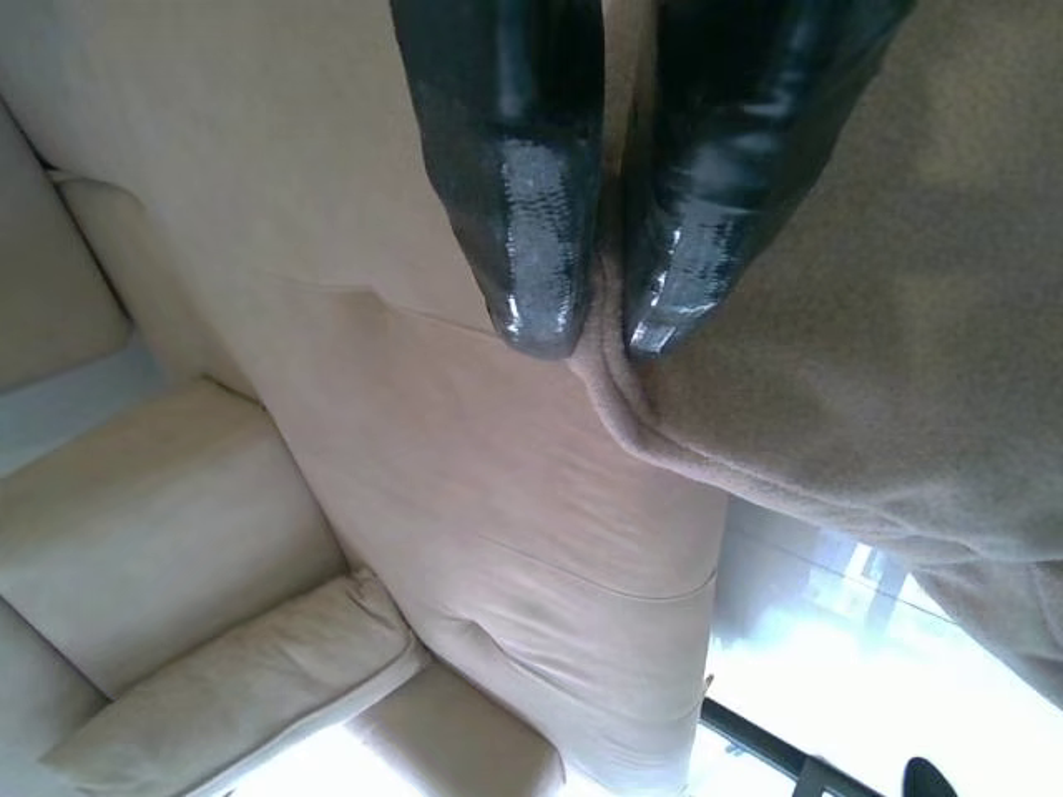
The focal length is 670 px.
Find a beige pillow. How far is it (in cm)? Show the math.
Pixel: (308, 664)
Edges: (201, 648), (264, 760)
Size in pixels = sqrt((264 - 201)^2 + (760 - 648)^2) = 129 px
Actual size: about 19.6 cm
Distance from the camera = focal length * actual size / size in pixels = 670 * 19.6 / 129 = 101.8 cm
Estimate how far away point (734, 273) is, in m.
0.070
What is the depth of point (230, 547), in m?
0.925
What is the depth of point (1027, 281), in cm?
10.0
